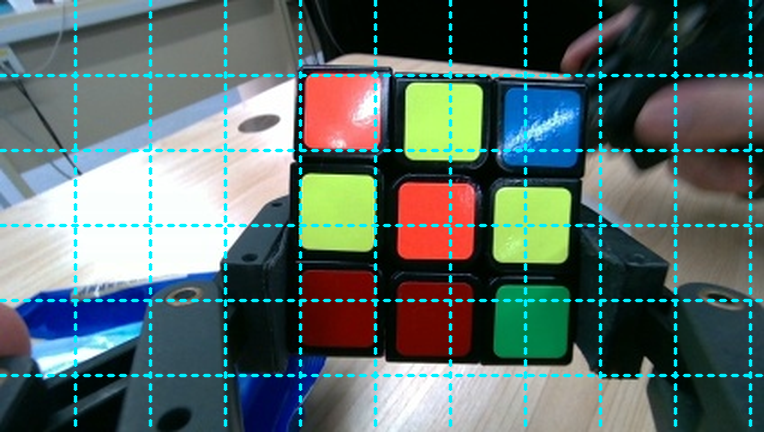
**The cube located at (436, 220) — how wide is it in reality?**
5.8 cm

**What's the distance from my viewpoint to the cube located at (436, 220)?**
7.9 cm

